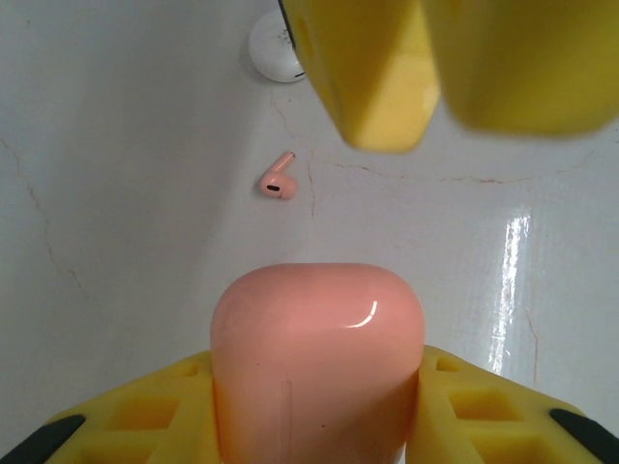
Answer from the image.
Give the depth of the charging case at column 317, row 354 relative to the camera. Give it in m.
0.069 m
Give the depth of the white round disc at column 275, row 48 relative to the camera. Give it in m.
0.238 m
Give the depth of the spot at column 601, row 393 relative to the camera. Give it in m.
0.200 m
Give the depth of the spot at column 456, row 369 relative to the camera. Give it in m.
0.075 m
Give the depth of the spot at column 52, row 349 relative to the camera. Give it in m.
0.217 m
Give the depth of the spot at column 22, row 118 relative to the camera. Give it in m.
0.256 m
